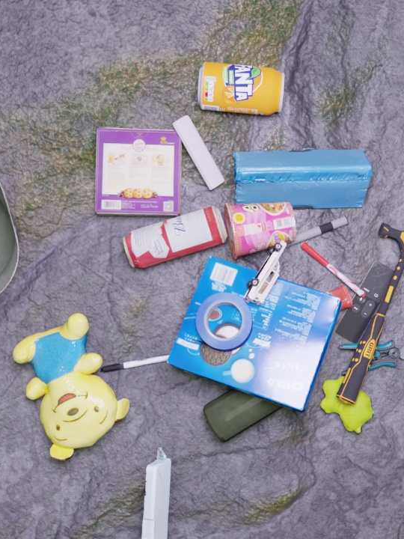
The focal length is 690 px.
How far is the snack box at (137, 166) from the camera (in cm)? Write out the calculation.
Opposite edges: (137, 129), (137, 215)
Actual size ≈ 14.8 cm
Apparent size = 215 - 129 = 86 px
Distance from the camera = focal length * actual size / apparent size = 690 * 14.8 / 86 = 118.7 cm
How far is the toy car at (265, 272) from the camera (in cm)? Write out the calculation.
Opposite edges: (285, 241), (248, 302)
Actual size ≈ 11.5 cm
Apparent size = sqrt((285 - 248)^2 + (302 - 241)^2) = 71 px
Distance from the camera = focal length * actual size / apparent size = 690 * 11.5 / 71 = 111.8 cm
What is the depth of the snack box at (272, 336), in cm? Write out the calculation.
Opposite edges: (187, 308), (323, 356)
Actual size ≈ 23.8 cm
Apparent size = sqrt((323 - 187)^2 + (356 - 308)^2) = 144 px
Distance from the camera = focal length * actual size / apparent size = 690 * 23.8 / 144 = 114.0 cm
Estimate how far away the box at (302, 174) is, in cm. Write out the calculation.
Opposite edges: (234, 178), (370, 178)
Actual size ≈ 23.6 cm
Apparent size = 370 - 234 = 136 px
Distance from the camera = focal length * actual size / apparent size = 690 * 23.6 / 136 = 119.7 cm
